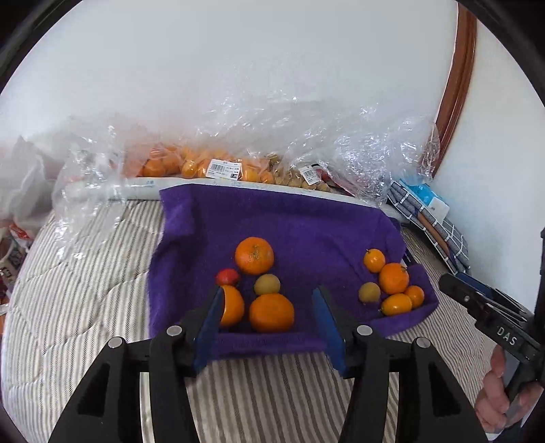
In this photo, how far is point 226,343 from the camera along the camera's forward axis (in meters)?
0.140

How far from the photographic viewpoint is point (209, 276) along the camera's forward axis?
213 millimetres

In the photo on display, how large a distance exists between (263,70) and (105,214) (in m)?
0.383

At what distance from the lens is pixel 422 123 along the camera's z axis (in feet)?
0.936

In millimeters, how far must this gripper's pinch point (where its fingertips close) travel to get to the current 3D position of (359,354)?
73

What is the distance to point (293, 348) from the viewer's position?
15.9cm

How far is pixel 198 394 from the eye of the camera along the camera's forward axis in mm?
130

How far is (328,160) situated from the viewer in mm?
372

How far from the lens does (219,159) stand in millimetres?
349

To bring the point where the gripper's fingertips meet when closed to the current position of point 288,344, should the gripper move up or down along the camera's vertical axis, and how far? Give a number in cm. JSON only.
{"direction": "down", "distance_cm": 5.2}

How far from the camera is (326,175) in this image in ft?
1.311

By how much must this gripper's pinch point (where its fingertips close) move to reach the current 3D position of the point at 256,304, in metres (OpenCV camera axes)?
(-0.011, 0.025, 0.045)

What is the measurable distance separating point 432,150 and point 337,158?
0.197 meters

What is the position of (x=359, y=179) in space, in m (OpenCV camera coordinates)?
(0.177, -0.111, 0.372)

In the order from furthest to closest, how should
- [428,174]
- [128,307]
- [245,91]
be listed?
[245,91], [428,174], [128,307]

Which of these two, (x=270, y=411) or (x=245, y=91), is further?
(x=245, y=91)

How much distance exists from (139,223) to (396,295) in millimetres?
350

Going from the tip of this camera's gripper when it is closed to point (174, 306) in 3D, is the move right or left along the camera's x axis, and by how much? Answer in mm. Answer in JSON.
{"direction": "left", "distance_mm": 77}

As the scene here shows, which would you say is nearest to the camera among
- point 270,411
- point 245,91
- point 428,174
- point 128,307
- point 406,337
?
point 270,411

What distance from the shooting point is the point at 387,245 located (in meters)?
0.310

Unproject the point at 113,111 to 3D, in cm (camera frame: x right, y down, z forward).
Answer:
(-32.2, -25.8, 28.3)

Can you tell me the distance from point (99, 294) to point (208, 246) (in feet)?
0.473

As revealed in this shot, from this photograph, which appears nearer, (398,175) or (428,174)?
(428,174)

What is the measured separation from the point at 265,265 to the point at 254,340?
0.087 m

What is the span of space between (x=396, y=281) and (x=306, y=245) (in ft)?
0.434

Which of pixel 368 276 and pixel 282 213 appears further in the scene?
pixel 282 213

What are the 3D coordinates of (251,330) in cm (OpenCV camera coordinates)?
(-1.7, 8.7, 18.0)
